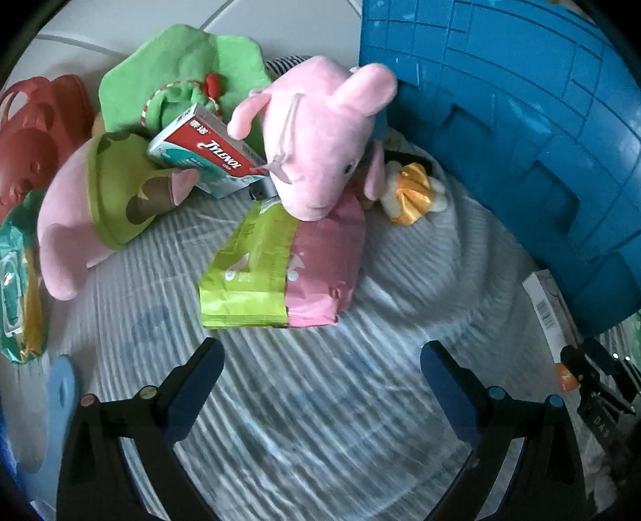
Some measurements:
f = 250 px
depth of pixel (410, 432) Approx. 129 mm.
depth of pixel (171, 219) Approx. 232 mm.
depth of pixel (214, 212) Approx. 237 mm.
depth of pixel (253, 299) Approx. 152 mm.
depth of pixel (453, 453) Approx. 116 mm.
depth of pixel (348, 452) Approx. 122 mm.
